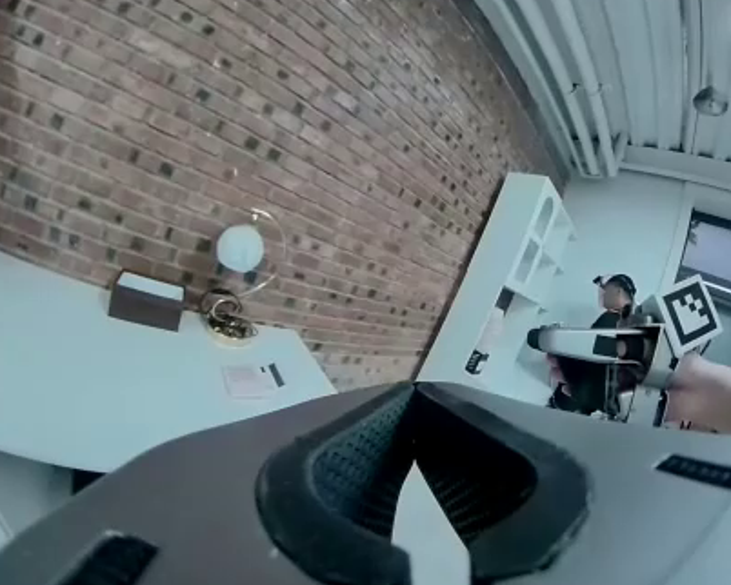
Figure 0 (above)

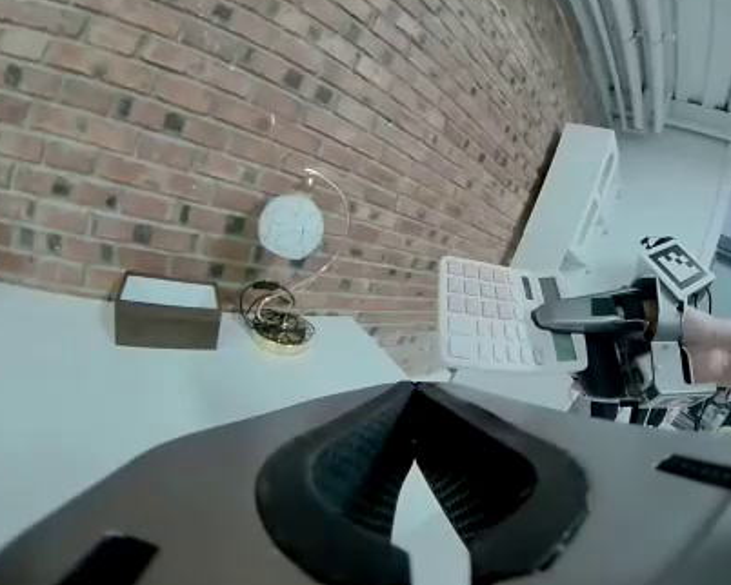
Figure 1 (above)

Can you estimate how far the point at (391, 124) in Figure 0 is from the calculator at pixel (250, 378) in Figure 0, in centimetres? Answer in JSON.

{"value_cm": 102.4}

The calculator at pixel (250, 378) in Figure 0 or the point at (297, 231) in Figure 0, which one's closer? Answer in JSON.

{"value": "calculator at pixel (250, 378) in Figure 0"}

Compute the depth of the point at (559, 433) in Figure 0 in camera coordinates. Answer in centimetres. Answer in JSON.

{"value_cm": 6.4}

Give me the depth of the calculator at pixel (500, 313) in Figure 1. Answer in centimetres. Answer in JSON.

{"value_cm": 24.4}

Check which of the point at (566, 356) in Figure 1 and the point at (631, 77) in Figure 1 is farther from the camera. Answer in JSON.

{"value": "point at (631, 77) in Figure 1"}

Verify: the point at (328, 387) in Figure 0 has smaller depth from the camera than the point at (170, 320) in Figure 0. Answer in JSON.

{"value": false}

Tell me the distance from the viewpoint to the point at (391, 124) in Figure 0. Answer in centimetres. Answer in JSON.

{"value_cm": 97.4}

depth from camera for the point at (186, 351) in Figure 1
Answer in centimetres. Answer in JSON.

{"value_cm": 52.4}

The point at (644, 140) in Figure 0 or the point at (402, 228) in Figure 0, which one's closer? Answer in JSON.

{"value": "point at (402, 228) in Figure 0"}

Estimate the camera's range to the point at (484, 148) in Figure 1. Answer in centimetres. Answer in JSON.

{"value_cm": 89.5}

